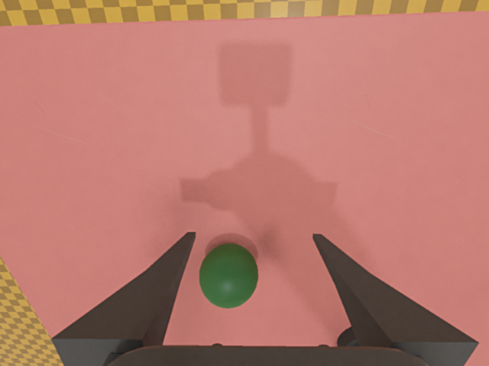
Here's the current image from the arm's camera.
How far in the gripper's pointing direction does the ball lie beyond the fingertips in centimetres? Answer: 2.3cm.
Should the arm shift up or down, in the image from its camera, to be aimed at the ball? Answer: Down.
Does the spot at pixel (x=188, y=199) lie left or right of the jaws? Answer: Left.
The gripper must shift which way to line up with the ball, left or right? Answer: Left.
Sideways move to line up with the spot at pixel (x=436, y=168), please. Use centimetres. Answer: Right by 19.4cm.
